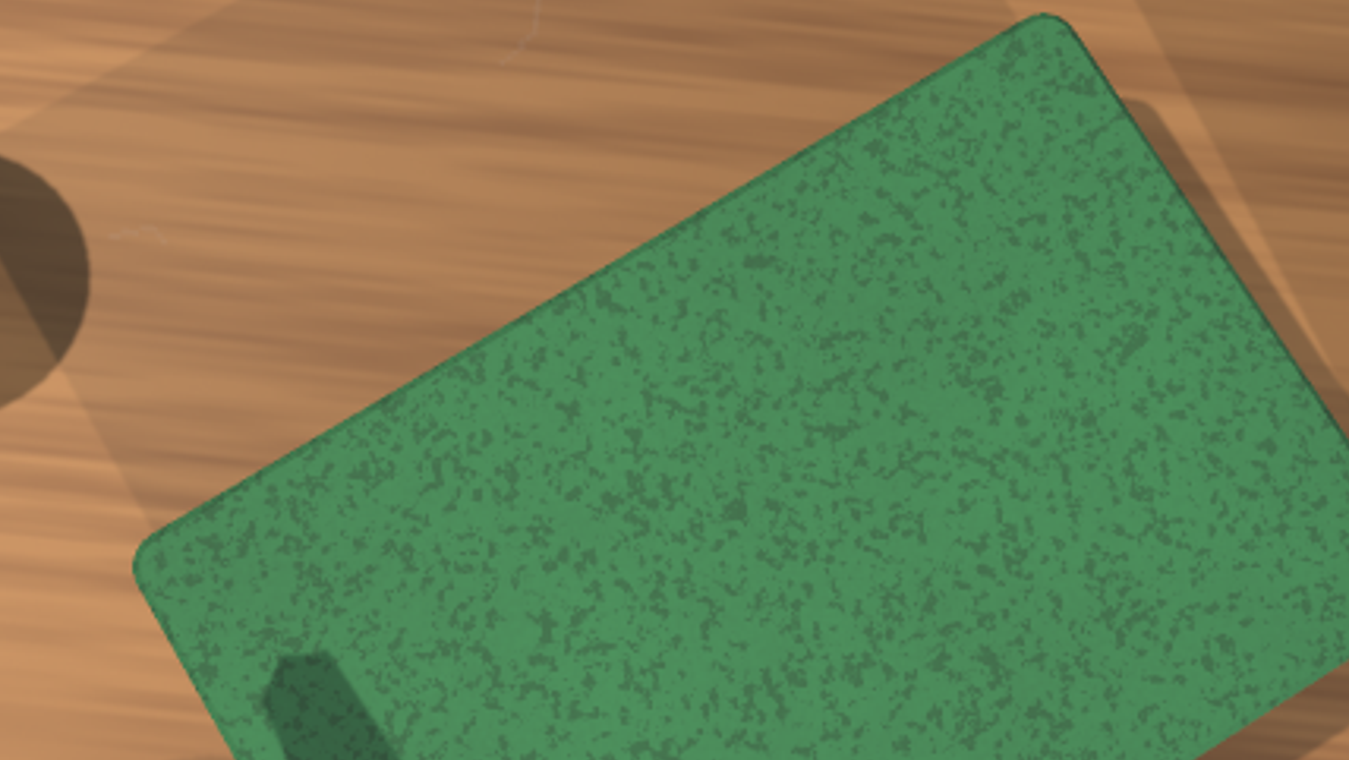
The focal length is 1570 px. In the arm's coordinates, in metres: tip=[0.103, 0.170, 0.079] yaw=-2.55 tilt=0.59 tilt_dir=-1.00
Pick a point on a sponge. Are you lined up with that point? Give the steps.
Sponge: at (773, 594)
Spot straight below the gripper: (650, 602)
Error right in the picture ≈ 0.013 m
Error up in the picture ≈ 0.001 m
Picture right, in the arm's axes = (cos(yaw), sin(yaw)) = (cos(-2.55), sin(-2.55)) = (-0.830, -0.558)
Picture up, in the arm's axes = (-sin(yaw), cos(yaw)) = (0.558, -0.830)
Move = error right · picture right + error up · picture up = 0.013 · (-0.830, -0.558) + 0.001 · (0.558, -0.830) = (-0.010, -0.008) m
Goal = tip + move = (0.103, 0.170) + (-0.010, -0.008) = (0.093, 0.162) m
Distance to move = √((-0.010)² + (-0.008)²) = 0.013 m
Lined up (within 0.02 m)? 0.013 < 0.02, so yes
